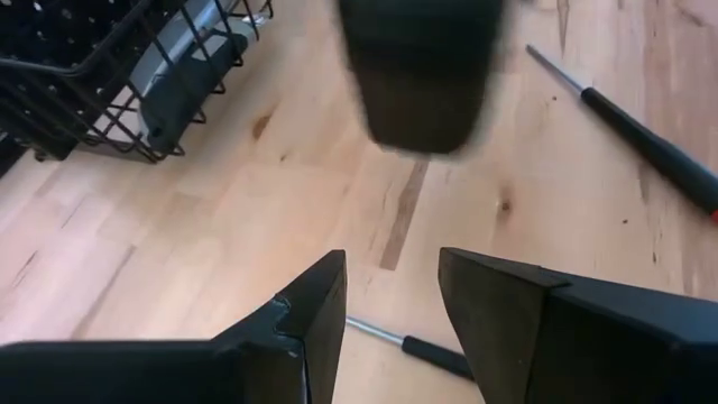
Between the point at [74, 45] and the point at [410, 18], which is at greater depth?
the point at [74, 45]
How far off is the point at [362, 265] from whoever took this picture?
0.208 m
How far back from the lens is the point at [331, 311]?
0.079 m
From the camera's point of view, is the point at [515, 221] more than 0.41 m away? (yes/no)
no
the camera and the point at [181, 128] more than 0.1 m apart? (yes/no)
yes
